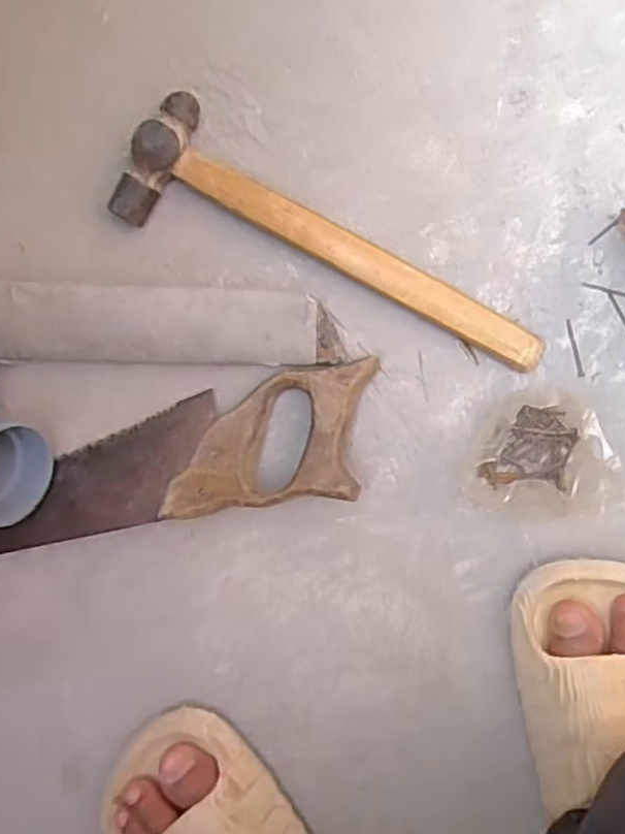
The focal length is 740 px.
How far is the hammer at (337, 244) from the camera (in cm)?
48.0
